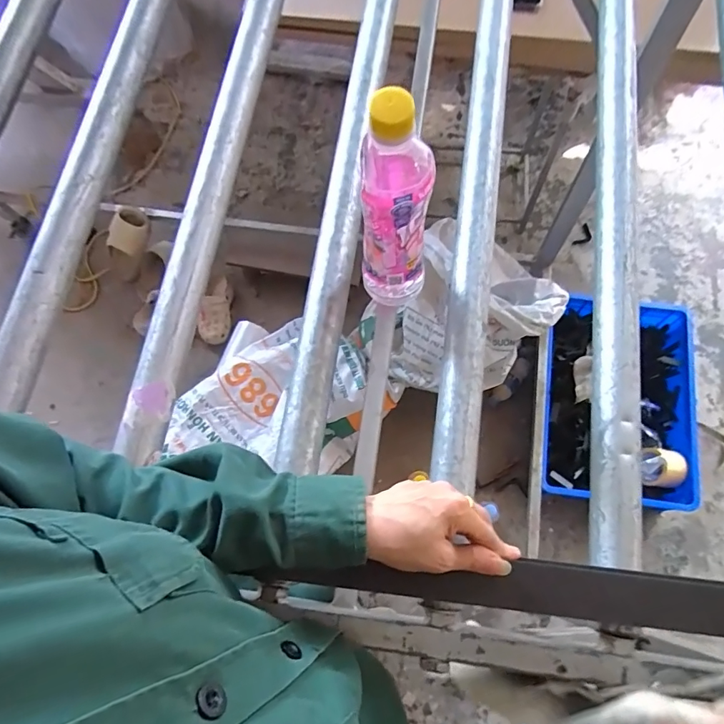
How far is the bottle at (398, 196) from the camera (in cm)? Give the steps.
Opposite edges: (402, 87), (394, 307)
Real span ≈ 18.6 cm
Apparent span = √((402 − 394)² + (307 − 87)²) = 220 px
Focal length ≈ 450 px
Depth = focal length × real span / apparent span = 450 × 18.6 / 220 = 38.0 cm
